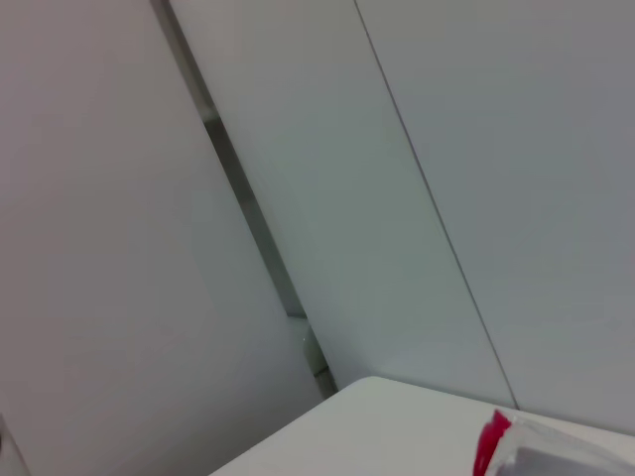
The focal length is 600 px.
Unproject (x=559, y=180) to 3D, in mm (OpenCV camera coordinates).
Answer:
(158, -39, 406)

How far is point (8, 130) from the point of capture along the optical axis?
26.42 inches

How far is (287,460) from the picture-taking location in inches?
24.57

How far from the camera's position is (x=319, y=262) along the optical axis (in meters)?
0.735

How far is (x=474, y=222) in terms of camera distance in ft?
1.601

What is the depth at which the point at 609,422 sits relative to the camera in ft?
1.550

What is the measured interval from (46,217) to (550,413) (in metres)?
0.561

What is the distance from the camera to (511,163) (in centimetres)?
43.2

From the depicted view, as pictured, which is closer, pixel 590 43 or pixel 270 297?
pixel 590 43

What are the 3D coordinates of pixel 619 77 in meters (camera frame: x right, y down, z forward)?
(0.168, -0.092, 0.345)

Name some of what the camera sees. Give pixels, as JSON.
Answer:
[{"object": "bag", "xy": [556, 459]}]

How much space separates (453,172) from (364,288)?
0.230 meters

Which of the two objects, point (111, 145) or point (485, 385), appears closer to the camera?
point (485, 385)

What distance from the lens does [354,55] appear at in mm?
522

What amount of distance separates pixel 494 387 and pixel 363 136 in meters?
0.265

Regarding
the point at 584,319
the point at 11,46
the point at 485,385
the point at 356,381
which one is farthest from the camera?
the point at 356,381

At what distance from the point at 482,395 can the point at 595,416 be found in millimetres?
123

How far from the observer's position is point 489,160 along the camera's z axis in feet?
1.467
